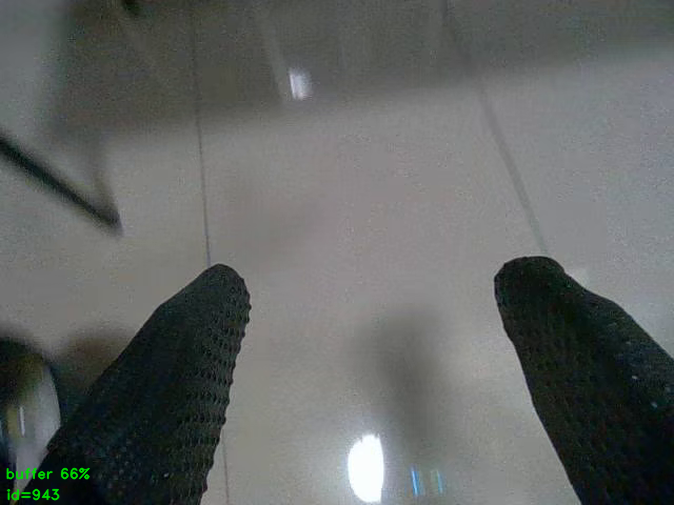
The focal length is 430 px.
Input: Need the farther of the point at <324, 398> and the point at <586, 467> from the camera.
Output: point at <324, 398>
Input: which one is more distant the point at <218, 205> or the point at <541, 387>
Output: point at <218, 205>
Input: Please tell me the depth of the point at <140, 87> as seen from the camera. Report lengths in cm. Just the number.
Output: 89.9
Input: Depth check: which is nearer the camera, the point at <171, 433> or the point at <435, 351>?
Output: point at <171, 433>
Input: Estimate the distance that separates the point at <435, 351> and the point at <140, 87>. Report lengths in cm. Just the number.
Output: 80.1
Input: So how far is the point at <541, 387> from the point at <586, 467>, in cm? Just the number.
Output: 1.7
